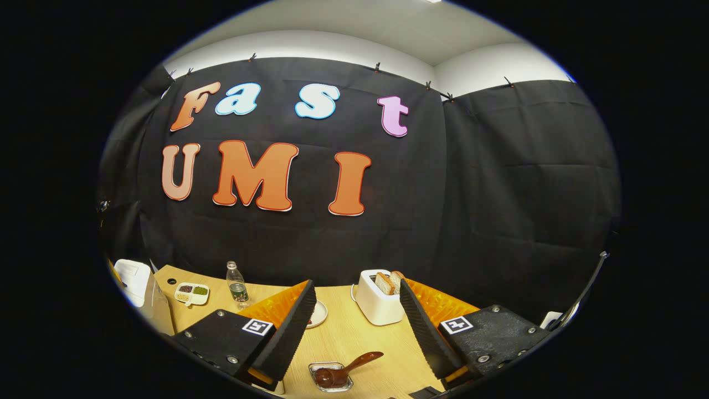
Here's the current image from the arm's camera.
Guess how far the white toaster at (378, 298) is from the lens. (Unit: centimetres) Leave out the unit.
45.4

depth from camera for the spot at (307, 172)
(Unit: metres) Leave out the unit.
0.719

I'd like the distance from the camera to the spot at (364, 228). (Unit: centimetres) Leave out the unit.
82.9

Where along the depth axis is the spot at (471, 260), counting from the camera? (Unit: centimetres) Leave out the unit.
69.3

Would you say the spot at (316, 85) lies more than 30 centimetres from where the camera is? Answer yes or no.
Yes.

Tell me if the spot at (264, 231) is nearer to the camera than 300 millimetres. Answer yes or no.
No.

